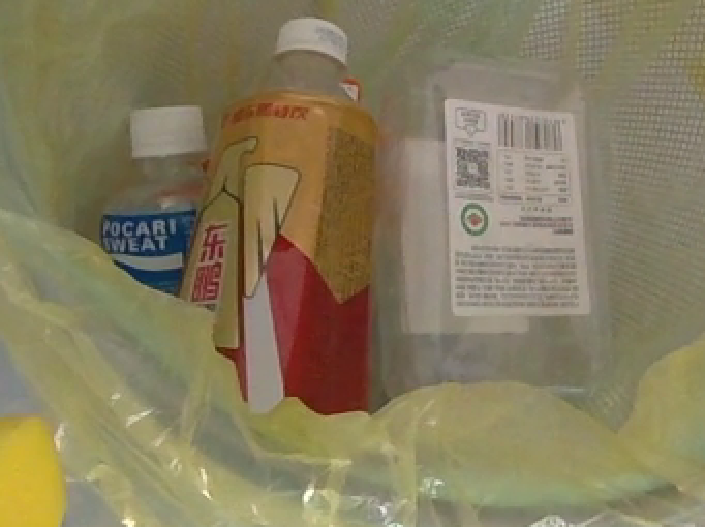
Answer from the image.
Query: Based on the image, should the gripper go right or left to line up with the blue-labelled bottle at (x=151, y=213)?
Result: left
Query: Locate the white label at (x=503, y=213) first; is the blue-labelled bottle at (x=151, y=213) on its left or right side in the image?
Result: left
